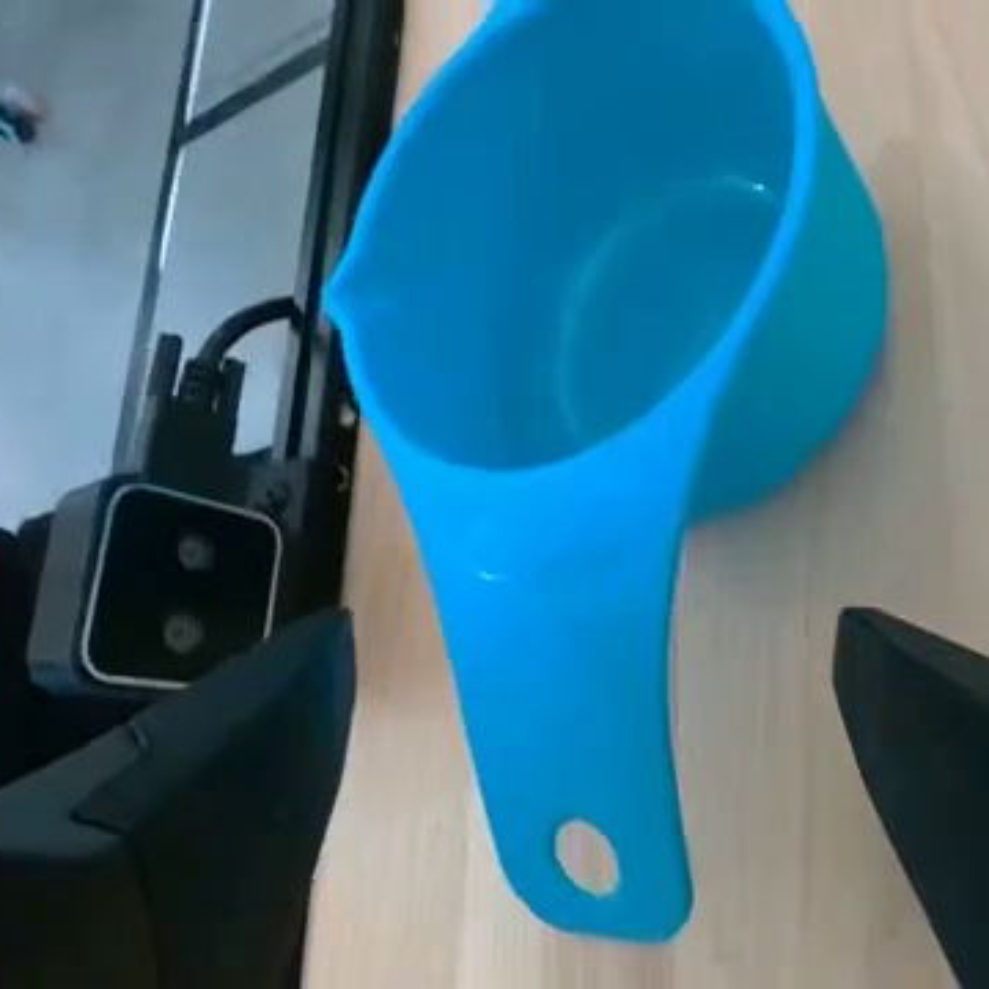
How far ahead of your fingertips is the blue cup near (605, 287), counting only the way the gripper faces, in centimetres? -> 8.8 cm
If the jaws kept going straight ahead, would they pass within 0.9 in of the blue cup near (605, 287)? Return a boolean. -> false
